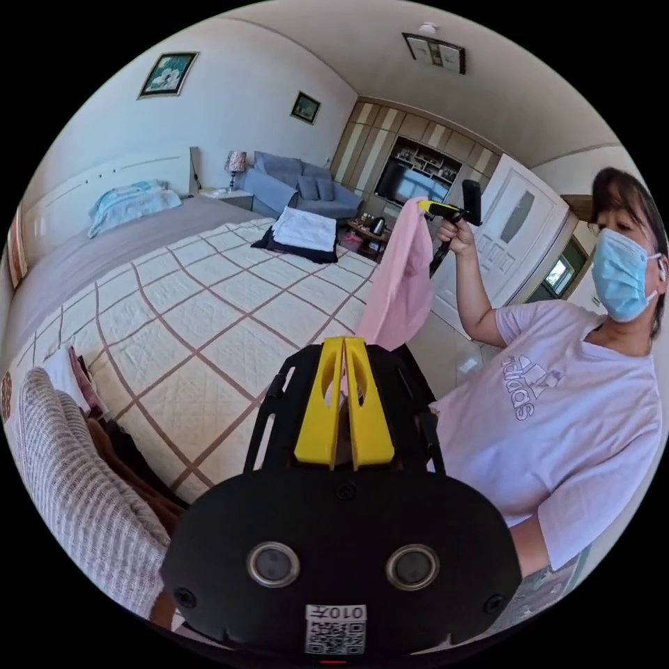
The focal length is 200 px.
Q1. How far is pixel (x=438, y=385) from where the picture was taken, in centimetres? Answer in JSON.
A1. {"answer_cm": 178.8}

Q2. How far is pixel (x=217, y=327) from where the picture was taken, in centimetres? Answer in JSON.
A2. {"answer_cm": 52.3}

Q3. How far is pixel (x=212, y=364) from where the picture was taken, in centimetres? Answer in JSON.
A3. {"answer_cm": 44.4}

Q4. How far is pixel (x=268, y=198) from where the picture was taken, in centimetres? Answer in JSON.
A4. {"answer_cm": 192.6}

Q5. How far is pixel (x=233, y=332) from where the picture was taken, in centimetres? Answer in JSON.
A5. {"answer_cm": 53.2}

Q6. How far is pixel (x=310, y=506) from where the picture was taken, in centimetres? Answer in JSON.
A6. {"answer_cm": 4.3}

